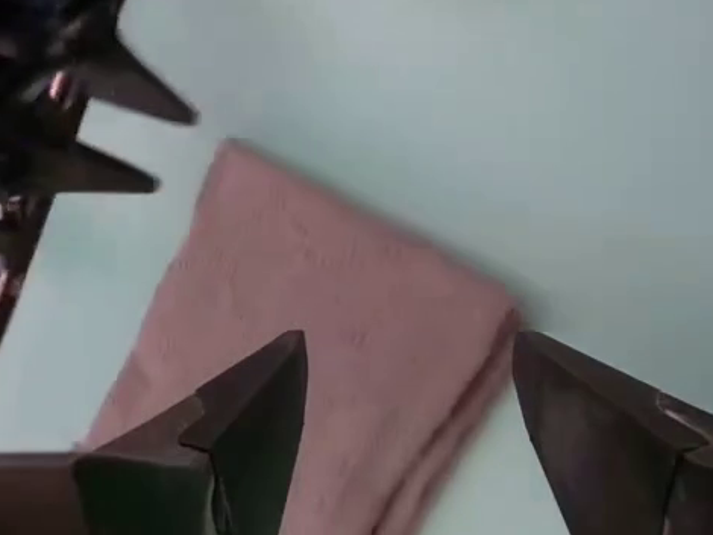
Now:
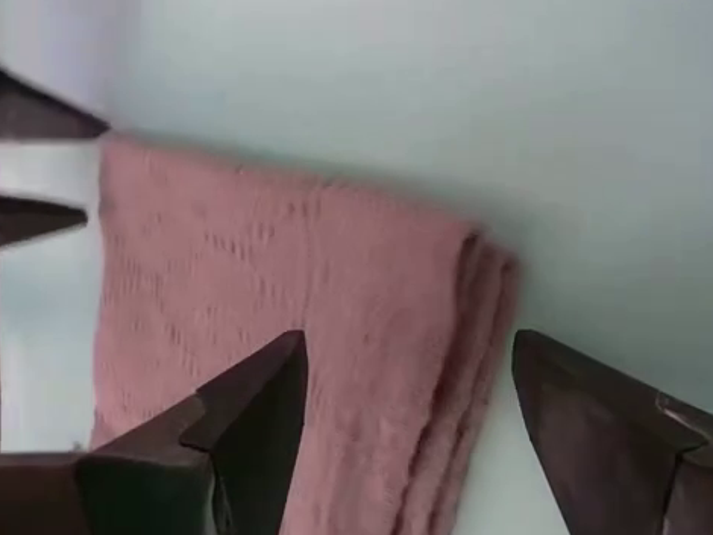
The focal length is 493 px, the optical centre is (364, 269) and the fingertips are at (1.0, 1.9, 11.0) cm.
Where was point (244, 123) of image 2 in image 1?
[355, 177]
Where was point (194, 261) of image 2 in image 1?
[283, 268]
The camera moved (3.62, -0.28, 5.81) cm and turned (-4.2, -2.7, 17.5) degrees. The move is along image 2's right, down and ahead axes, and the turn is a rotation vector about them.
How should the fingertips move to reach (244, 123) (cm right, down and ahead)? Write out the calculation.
In image 1: (355, 177)
Lens distortion: small
With the camera's turn undone = (355, 177) rotated by (4.2, 2.7, -17.5) degrees = (345, 143)
Shift in x = 345 − 244 = 101 px
Pixels from centre = 345 − 364 = -19 px
Depth = (focal length × move right − pixels from centre × move ahead) ÷ shift = (493 × 3.62 − (-19) × 5.81) ÷ 101 = (1784.66 − (-110.39)) ÷ 101 = 1895.05 ÷ 101 = 18.8 cm
Right of the camera = (x − centre x) × depth ÷ focal length = (244 − 364) × 18.8 ÷ 493 = -4.6 cm
Down from the camera = (y − centre y) × depth ÷ focal length = (123 − 269) × 18.8 ÷ 493 = -5.6 cm
Offset = (right, down, depth) − fingertips = (-4.6, -5.6, 18.8) − (1.0, 1.9, 11.0) = (-5.6, -7.5, 7.8) cm
Between the fingers? no
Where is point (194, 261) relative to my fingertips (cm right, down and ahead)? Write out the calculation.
In image 1: (283, 268)
Lens distortion: small
With the camera's turn undone = (283, 268) rotated by (4.2, 2.7, -17.5) degrees = (304, 253)
Shift in x = 304 − 194 = 110 px
Pixels from centre = 304 − 364 = -60 px
Depth = (focal length × move right − pixels from centre × move ahead) ÷ shift = (493 × 3.62 − (-60) × 5.81) ÷ 110 = (1784.66 − (-348.6)) ÷ 110 = 2133.26 ÷ 110 = 19.4 cm
Right of the camera = (x − centre x) × depth ÷ focal length = (194 − 364) × 19.4 ÷ 493 = -6.7 cm
Down from the camera = (y − centre y) × depth ÷ focal length = (261 − 269) × 19.4 ÷ 493 = -0.3 cm
Offset = (right, down, depth) − fingertips = (-6.7, -0.3, 19.4) − (1.0, 1.9, 11.0) = (-7.7, -2.2, 8.4) cm
Between the fingers? no
